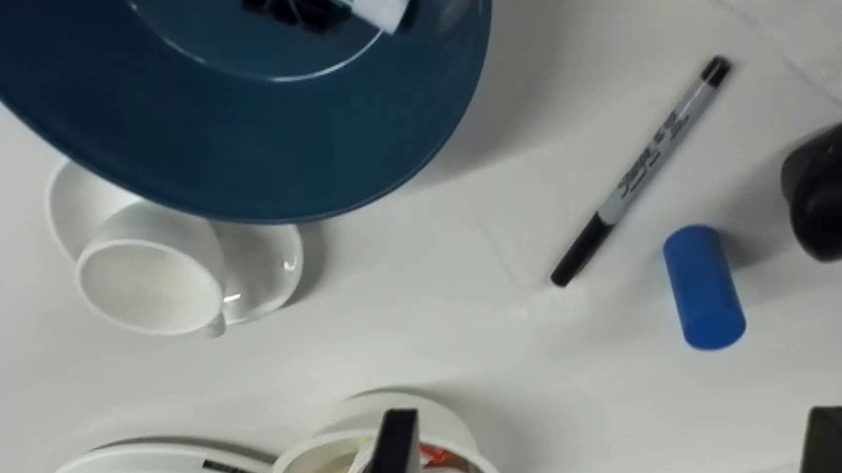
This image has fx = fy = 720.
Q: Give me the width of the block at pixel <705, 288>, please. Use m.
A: 0.029 m
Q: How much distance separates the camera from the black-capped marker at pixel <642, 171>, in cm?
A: 33.6 cm
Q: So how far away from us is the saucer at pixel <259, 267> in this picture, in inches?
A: 14.6 in
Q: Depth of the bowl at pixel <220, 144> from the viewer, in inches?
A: 11.4 in
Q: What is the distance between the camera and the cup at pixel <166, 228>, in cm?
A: 31.2 cm
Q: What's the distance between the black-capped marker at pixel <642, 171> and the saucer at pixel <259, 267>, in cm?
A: 19.7 cm
